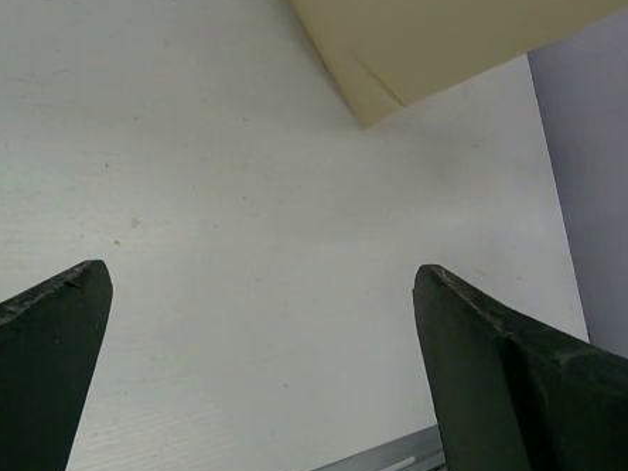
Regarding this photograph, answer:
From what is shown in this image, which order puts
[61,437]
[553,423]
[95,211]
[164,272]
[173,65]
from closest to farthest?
[553,423]
[61,437]
[95,211]
[164,272]
[173,65]

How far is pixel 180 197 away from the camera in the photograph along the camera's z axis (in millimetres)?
414

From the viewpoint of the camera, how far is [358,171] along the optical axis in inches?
21.63

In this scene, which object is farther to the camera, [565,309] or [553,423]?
[565,309]

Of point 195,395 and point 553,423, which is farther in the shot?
point 195,395

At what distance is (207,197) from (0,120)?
0.154m

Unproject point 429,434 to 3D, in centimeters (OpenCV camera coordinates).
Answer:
(11.0, 19.2, 54.9)

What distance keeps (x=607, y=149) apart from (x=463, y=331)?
82.0cm

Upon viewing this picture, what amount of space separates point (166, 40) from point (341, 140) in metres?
0.193

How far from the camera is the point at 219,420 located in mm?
405

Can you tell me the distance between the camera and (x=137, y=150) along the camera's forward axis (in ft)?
1.306

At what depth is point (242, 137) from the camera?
46.4 centimetres

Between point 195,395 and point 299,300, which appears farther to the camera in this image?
point 299,300

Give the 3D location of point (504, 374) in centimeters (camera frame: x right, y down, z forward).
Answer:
(3.0, 2.2, 9.2)

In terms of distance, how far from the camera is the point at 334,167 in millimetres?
528

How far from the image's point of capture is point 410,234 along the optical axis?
0.584 metres

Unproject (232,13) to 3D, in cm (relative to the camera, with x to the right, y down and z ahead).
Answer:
(-7.2, -19.7, 48.0)

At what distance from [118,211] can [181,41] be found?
155 mm

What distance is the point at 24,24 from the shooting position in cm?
35.7

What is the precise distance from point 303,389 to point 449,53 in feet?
1.002

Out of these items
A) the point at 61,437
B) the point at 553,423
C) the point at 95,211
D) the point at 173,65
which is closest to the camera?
the point at 553,423

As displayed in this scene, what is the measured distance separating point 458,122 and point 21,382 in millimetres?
647

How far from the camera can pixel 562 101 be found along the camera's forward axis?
85.9cm
